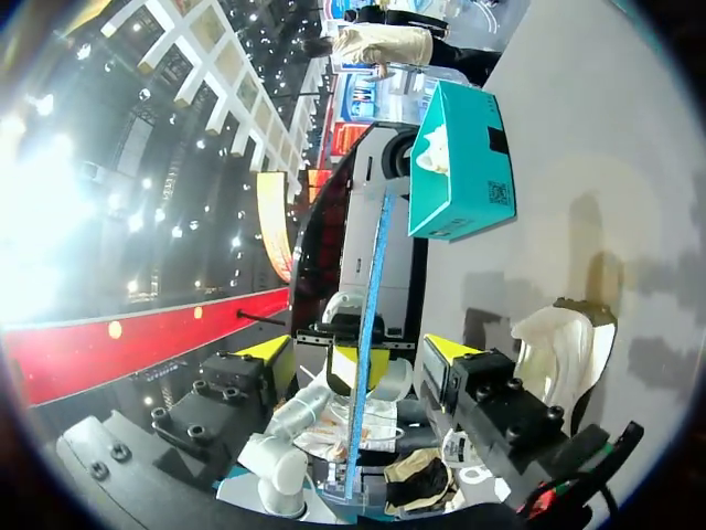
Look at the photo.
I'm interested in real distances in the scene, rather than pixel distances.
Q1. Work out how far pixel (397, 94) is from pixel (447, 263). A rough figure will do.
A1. 6.3 m

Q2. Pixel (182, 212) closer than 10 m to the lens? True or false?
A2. True

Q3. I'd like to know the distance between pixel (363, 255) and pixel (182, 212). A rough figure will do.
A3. 4.7 m

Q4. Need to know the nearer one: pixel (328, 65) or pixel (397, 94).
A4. Pixel (397, 94)

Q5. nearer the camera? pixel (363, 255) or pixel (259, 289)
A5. Pixel (363, 255)

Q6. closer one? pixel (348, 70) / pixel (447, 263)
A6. Pixel (447, 263)

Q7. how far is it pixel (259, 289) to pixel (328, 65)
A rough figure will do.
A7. 8.0 m

